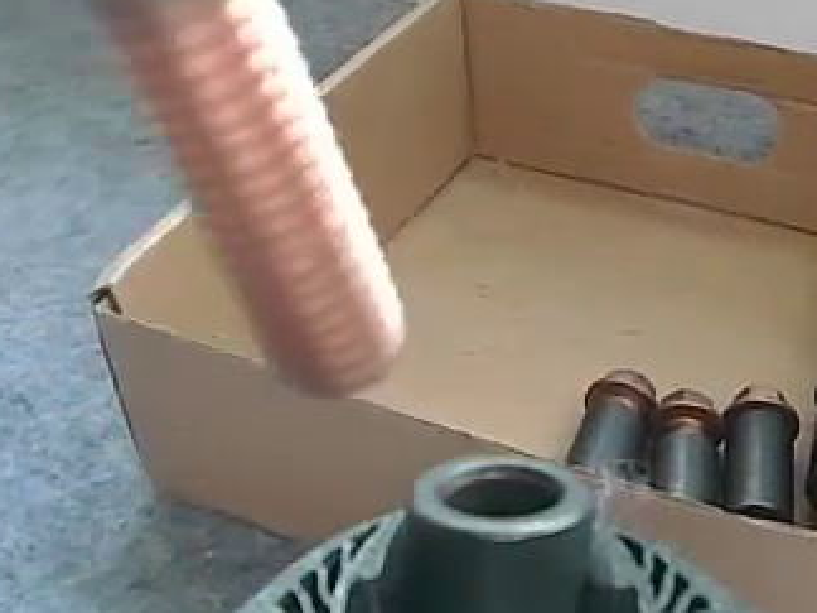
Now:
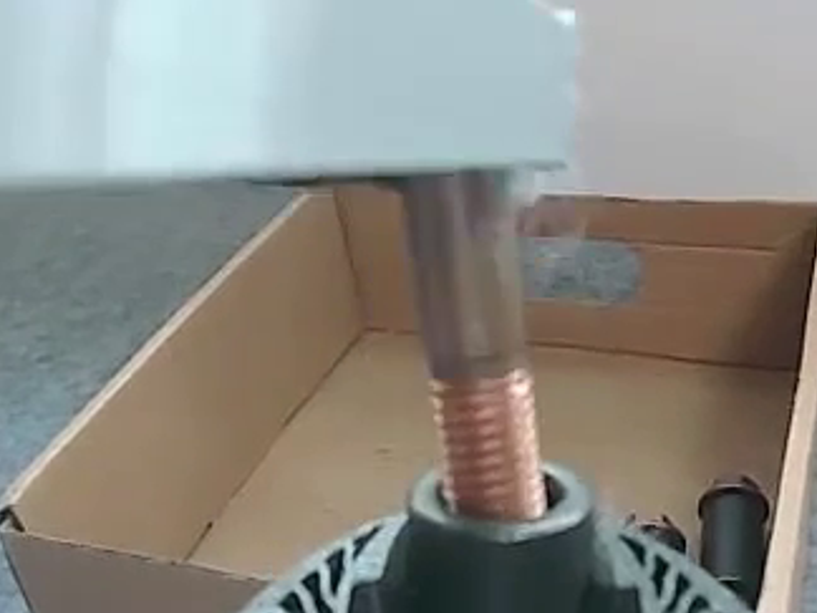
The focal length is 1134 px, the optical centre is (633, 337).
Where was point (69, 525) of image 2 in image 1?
[167, 315]
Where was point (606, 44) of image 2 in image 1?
out of view
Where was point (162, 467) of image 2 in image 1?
hidden
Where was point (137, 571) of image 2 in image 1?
[237, 373]
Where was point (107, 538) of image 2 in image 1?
[203, 334]
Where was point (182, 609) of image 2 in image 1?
[280, 419]
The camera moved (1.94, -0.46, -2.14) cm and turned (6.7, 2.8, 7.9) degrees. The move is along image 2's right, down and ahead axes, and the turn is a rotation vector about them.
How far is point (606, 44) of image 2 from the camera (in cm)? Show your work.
In image 1: out of view, so can't triangulate
Estimated depth ≈ 45.2 cm
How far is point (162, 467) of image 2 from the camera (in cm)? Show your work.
In image 1: hidden, so can't triangulate
Estimated depth ≈ 31.8 cm
